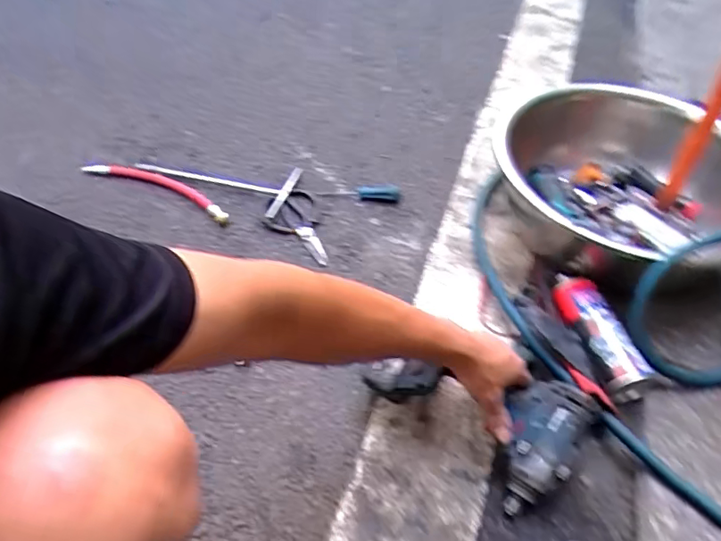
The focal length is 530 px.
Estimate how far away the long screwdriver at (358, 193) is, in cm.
94.5
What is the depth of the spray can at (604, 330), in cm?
71.9
